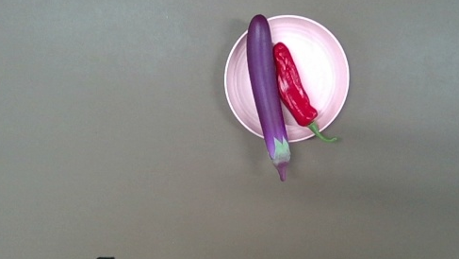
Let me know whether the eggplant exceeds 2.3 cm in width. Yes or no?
yes
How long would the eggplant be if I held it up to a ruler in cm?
around 24.9 cm
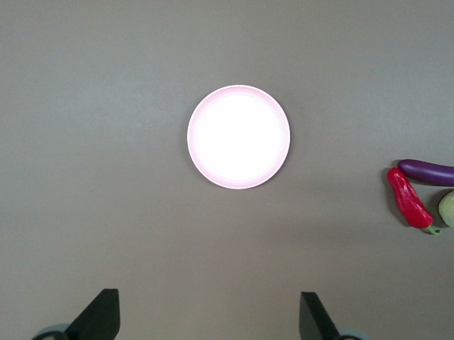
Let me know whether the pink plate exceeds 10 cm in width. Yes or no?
yes
